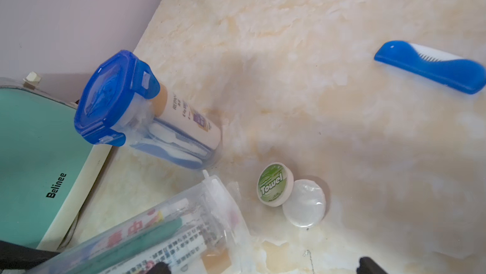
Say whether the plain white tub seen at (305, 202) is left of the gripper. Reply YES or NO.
NO

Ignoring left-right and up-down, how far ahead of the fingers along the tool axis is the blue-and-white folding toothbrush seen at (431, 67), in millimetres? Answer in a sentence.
The fingertips would draw level with the blue-and-white folding toothbrush seen at (431, 67) after a forward move of 160 mm.

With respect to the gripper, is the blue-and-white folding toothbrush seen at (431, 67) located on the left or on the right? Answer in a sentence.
To bring the tool in line with the blue-and-white folding toothbrush seen at (431, 67), nudge it right.

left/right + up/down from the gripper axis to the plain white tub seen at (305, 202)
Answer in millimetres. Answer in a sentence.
To line the gripper up with the plain white tub seen at (305, 202) in its own frame, it should move 41 mm right and 55 mm down.

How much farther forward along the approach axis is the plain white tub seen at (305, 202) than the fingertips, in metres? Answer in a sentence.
For the fingertips to be even with the plain white tub seen at (305, 202), the arm must advance 0.114 m.

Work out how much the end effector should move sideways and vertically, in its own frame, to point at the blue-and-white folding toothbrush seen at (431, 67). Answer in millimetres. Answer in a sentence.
In the end effector's frame, pointing the fingers straight at the blue-and-white folding toothbrush seen at (431, 67) calls for a shift of 163 mm right and 63 mm up.

